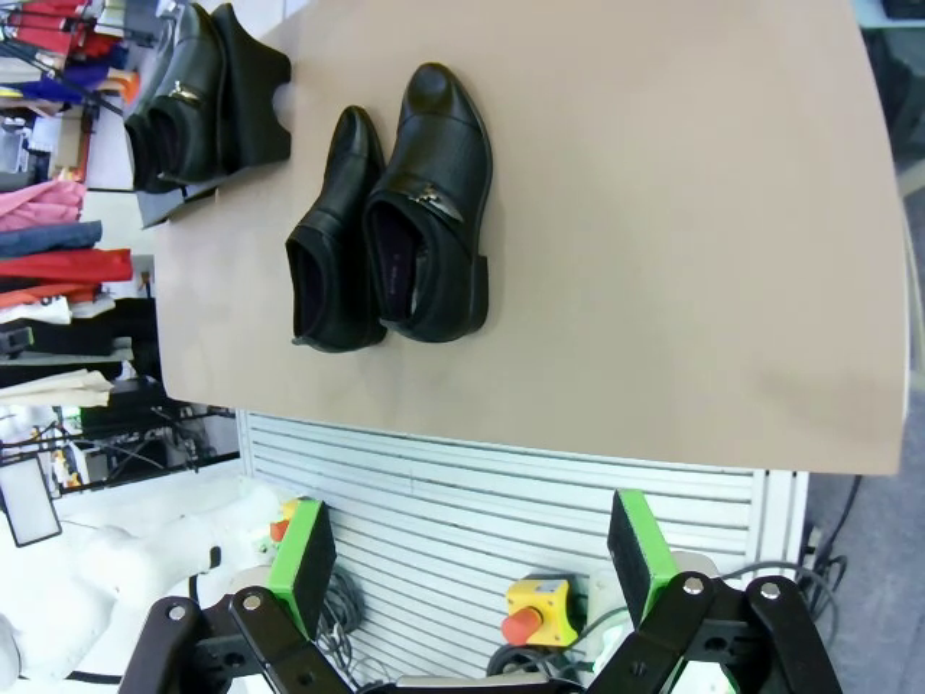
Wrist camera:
How broad is the black shoe near x=425, y=206? Use cm. Number only.

10.2

